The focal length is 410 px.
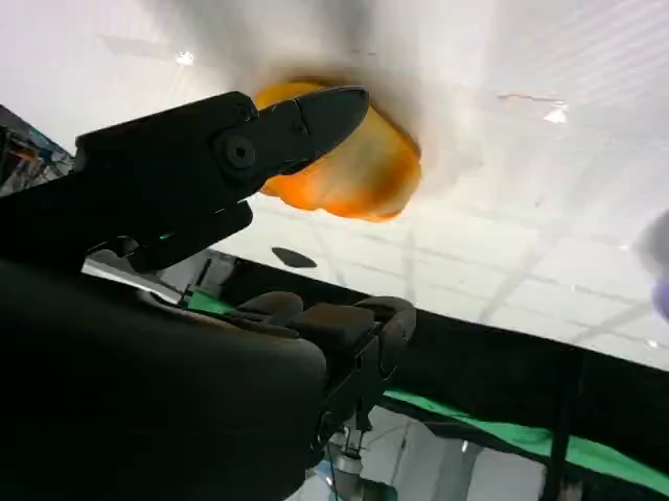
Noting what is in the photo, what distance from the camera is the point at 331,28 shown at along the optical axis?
0.502 ft

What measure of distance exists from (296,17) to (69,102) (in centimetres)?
23.6

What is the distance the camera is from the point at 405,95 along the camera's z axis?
17.3 cm

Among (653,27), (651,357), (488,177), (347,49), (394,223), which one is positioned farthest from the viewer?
(651,357)

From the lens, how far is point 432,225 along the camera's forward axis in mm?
285

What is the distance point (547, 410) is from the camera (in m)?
0.706

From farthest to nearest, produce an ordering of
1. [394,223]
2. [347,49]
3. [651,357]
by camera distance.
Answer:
[651,357] > [394,223] > [347,49]

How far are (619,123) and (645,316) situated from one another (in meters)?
0.225

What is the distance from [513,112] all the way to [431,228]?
135 mm

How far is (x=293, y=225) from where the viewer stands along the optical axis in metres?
0.393

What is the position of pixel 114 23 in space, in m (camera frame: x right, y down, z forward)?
(-0.106, -0.112, 0.195)

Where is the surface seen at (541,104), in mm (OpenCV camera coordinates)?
(78, -56, 152)

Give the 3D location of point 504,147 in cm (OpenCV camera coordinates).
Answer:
(7.6, -4.8, 18.2)

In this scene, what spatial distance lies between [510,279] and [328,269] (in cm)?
23.0

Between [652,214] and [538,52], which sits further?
[652,214]

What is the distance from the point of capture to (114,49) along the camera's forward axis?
21.6 centimetres

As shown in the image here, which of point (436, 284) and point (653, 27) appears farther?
point (436, 284)

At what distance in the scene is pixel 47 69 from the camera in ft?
0.865

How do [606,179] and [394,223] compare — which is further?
[394,223]

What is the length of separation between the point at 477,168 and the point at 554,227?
0.065m

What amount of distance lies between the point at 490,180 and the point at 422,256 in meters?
0.145

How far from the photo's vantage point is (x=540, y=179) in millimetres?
194

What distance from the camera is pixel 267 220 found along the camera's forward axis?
0.404m
